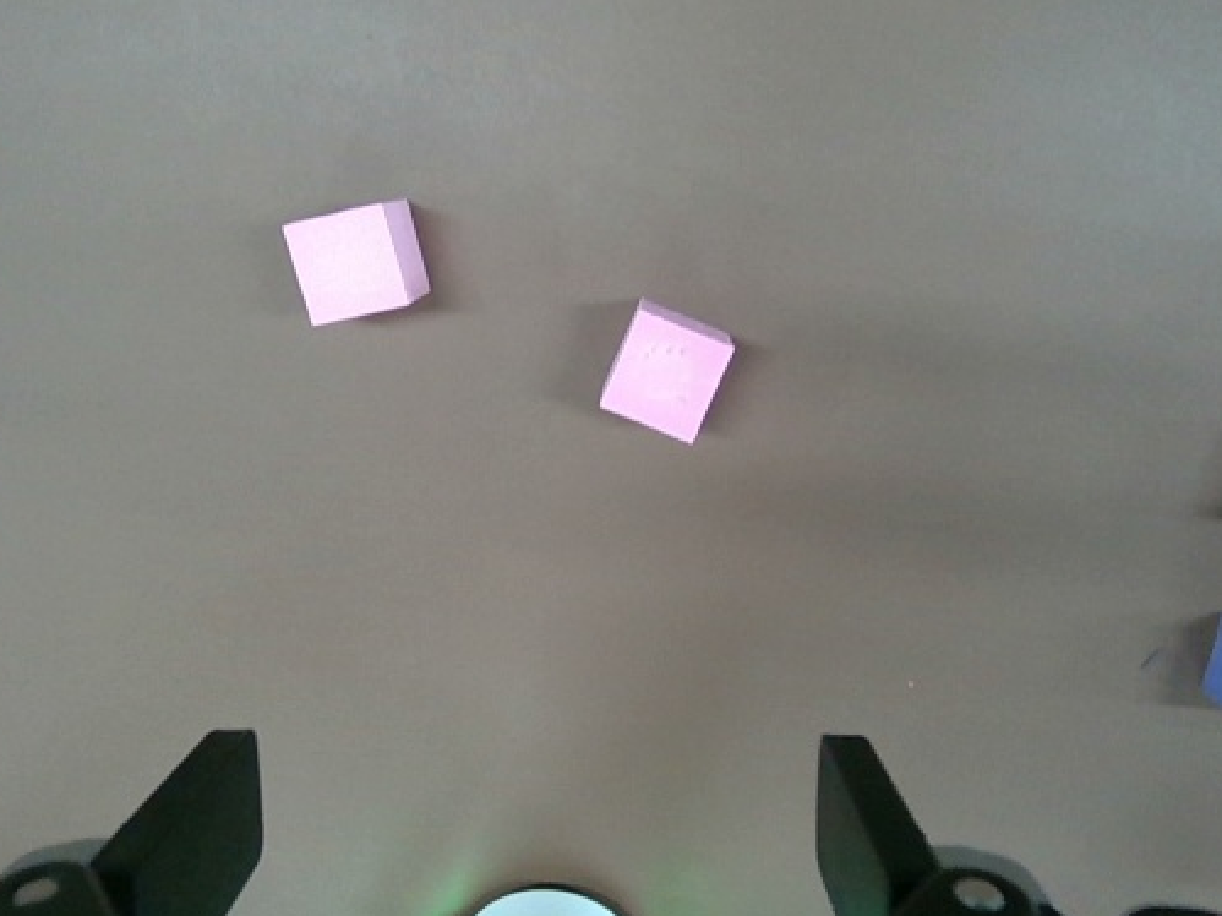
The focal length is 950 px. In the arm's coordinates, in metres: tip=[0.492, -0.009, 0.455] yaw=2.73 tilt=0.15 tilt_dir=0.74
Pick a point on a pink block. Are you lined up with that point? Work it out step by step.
Pink block: at (358, 263)
Going straight down, the gripper lands at: (622, 385)
Gap right in the picture ≈ -0.151 m
Gap up in the picture ≈ 0.074 m
Picture right, in the arm's axes = (cos(yaw), sin(yaw)) = (cos(2.73), sin(2.73)) = (-0.916, 0.400)
Picture up, in the arm's axes = (-sin(yaw), cos(yaw)) = (-0.400, -0.916)
Move = gap right × picture right + gap up × picture up = -0.151 × (-0.916, 0.400) + 0.074 × (-0.400, -0.916) = (0.109, -0.128) m
Goal = tip + move = (0.492, -0.009) + (0.109, -0.128) = (0.601, -0.137) m
Length of the move = √(0.109² + (-0.128)²) = 0.168 m
Lined up (within 0.02 m)? 0.168 ≥ 0.02, so no
